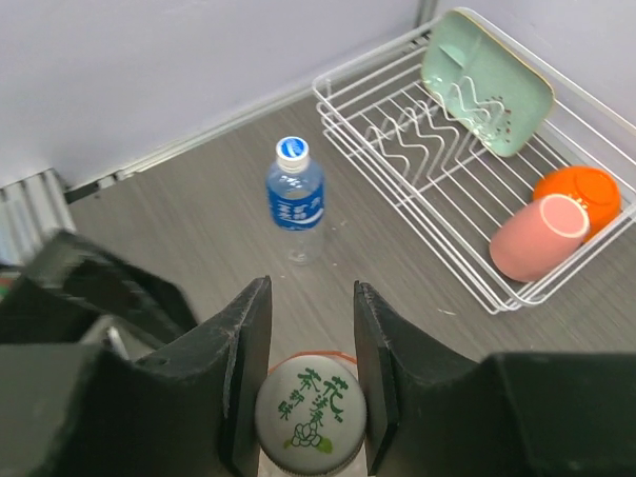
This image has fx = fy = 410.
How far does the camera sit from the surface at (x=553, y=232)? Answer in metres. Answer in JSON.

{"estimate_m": 0.449}

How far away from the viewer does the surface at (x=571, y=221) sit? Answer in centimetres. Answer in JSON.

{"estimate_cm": 45.5}

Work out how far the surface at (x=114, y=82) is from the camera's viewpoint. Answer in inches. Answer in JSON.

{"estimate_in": 23.1}

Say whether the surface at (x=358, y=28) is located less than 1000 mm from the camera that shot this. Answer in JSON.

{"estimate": true}

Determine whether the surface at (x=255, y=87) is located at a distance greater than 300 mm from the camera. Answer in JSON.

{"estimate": true}

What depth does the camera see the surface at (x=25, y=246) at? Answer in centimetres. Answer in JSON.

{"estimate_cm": 57.7}

